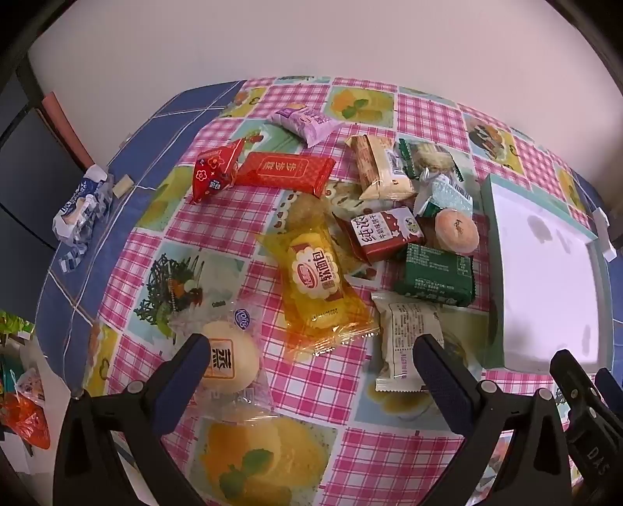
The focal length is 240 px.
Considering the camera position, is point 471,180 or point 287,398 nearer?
point 287,398

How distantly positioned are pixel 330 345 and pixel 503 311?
0.510ft

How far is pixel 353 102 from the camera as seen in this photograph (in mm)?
327

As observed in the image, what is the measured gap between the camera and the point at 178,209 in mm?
263

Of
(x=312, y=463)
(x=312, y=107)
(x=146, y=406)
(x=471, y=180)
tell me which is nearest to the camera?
(x=146, y=406)

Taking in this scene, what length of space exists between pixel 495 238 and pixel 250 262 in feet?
0.821

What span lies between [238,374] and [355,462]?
12.0 centimetres

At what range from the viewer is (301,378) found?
0.179m

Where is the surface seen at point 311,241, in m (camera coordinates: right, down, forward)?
(0.001, -0.020, 0.186)

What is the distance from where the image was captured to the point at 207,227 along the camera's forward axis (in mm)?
247

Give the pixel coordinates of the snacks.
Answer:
(350, 218)

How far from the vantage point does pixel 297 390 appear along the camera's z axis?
0.175 metres

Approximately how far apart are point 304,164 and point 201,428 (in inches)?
11.48

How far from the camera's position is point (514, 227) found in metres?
0.216

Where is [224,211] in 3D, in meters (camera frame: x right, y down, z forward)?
(-0.098, -0.063, 0.254)

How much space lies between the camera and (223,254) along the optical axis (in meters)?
0.231

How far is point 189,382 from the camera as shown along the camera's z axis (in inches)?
3.13
